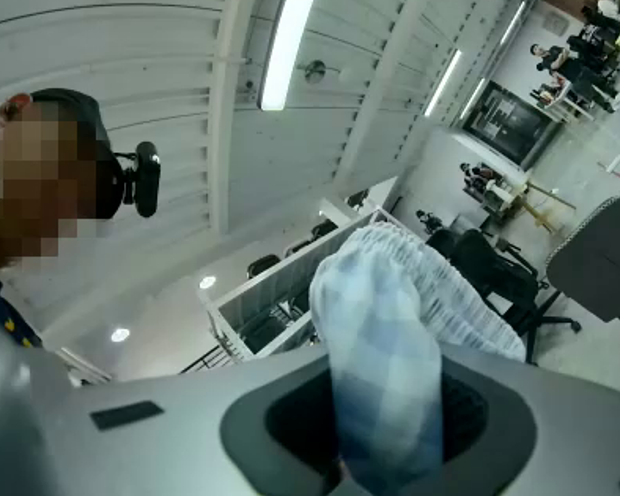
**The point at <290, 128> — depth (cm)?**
Maybe 233 cm.

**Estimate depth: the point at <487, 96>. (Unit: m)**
3.57 m from the camera.

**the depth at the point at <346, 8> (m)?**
Roughly 1.52 m.

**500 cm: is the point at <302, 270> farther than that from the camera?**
no

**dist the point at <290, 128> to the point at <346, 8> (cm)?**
129 cm

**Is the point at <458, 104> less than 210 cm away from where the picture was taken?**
no

